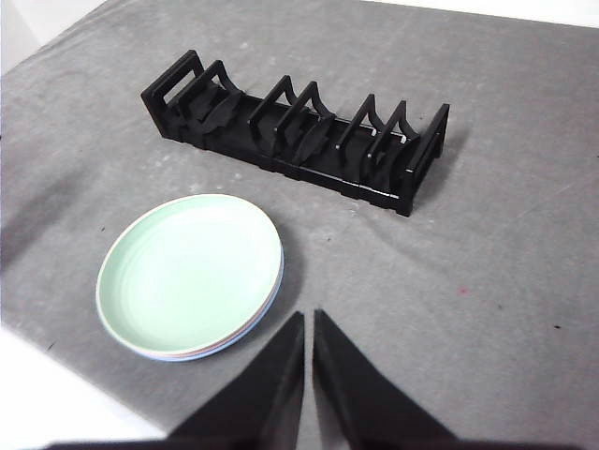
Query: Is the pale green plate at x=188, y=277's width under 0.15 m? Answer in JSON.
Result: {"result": false}
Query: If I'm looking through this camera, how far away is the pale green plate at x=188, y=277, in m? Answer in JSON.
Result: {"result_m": 0.490}
